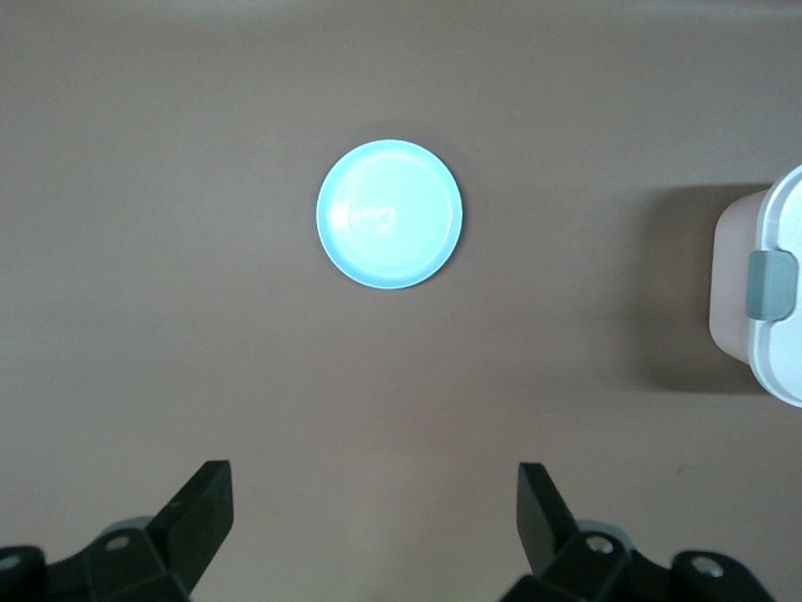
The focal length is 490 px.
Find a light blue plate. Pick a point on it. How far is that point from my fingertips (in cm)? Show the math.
Where the fingertips would meet: pixel (374, 490), depth ≈ 16.4 cm
Light blue plate: pixel (389, 201), depth ≈ 62.2 cm
Forward = object depth - fingertip depth = 62.2 - 16.4 = 45.8 cm
Right of the fingertips ≈ -1.0 cm
Down from the fingertips ≈ -19.7 cm
Straight-line distance = √(forward² + right² + down²) = √(45.8² + (-1.0)² + (-19.7)²) = 49.9 cm
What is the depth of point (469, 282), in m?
0.630
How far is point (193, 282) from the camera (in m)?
0.669
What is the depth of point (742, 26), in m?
0.566
